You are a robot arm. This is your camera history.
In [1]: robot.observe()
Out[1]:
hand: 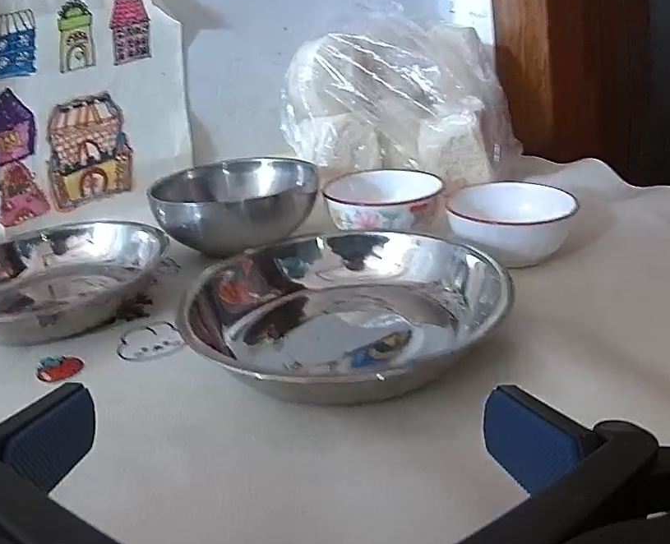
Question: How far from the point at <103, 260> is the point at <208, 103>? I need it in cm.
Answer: 23.3

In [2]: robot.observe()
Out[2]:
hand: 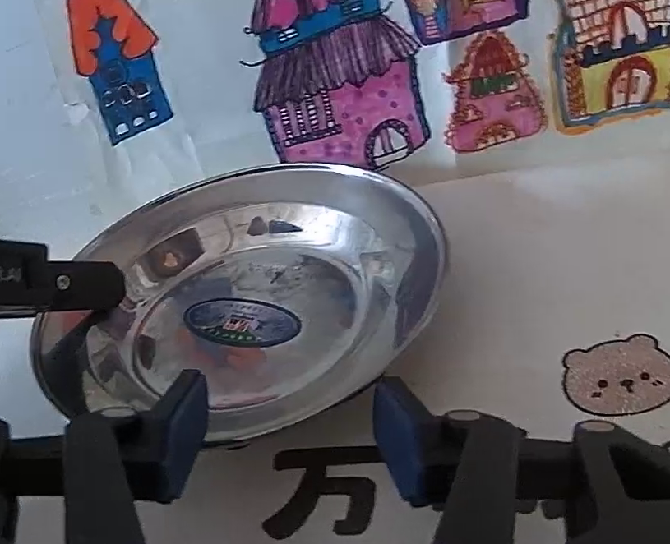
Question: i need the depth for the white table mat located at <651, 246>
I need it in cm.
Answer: 21.7

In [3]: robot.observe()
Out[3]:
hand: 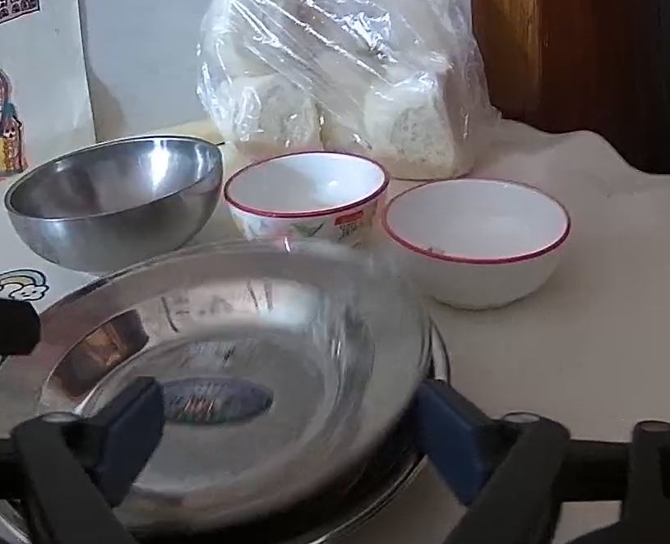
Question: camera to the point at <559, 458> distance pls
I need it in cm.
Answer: 8.2

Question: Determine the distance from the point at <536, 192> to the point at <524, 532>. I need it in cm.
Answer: 25.1

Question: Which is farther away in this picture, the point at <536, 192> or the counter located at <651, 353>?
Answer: point at <536, 192>

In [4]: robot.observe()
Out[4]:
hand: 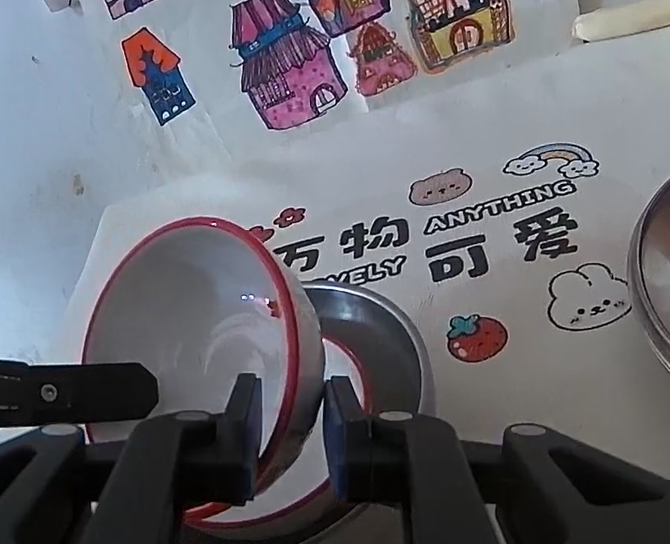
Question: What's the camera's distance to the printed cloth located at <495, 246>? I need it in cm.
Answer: 30.3

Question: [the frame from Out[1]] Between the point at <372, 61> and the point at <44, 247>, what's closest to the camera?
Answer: point at <44, 247>

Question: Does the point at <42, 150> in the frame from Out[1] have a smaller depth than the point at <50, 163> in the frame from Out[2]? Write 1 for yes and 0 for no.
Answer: 0

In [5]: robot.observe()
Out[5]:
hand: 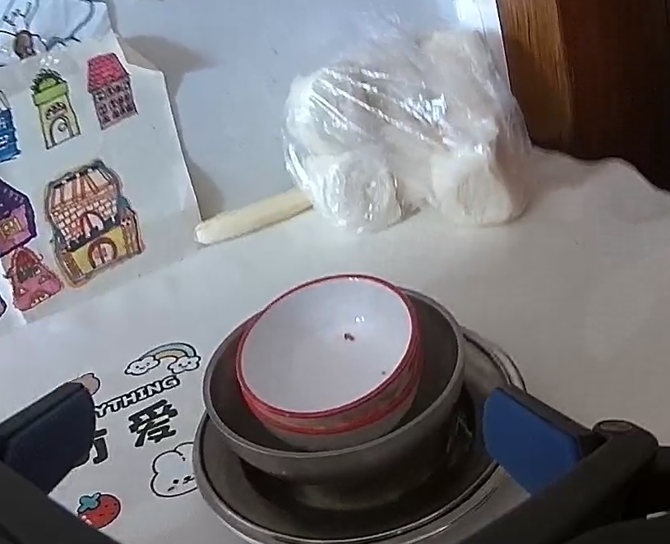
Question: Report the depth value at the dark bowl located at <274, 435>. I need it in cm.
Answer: 26.1

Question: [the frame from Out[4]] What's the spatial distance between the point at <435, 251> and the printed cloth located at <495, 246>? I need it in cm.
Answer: 3.3

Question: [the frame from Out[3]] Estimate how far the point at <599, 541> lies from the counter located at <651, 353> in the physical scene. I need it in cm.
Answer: 20.2

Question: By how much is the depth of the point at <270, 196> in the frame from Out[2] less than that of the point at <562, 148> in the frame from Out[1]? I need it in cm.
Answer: 37.2

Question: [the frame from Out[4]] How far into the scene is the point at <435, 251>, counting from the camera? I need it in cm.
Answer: 31.9

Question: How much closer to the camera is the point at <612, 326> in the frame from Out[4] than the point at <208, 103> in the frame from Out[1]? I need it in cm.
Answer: 33.0

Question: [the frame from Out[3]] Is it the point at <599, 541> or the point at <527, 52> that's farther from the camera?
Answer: point at <527, 52>

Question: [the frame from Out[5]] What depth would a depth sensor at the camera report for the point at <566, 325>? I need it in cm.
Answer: 36.1

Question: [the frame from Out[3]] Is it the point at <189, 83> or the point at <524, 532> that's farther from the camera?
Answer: point at <189, 83>

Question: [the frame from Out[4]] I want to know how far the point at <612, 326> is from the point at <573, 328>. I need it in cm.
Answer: 1.7

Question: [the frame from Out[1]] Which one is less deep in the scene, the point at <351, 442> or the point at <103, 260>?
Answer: point at <351, 442>

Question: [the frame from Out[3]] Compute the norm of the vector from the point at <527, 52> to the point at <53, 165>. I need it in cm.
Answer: 39.5

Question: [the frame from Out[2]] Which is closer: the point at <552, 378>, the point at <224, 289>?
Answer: point at <552, 378>

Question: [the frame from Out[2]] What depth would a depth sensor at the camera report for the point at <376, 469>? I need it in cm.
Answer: 16.7

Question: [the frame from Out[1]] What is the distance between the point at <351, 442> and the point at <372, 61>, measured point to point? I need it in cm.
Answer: 36.5

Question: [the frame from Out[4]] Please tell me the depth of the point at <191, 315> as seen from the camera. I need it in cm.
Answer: 17.9

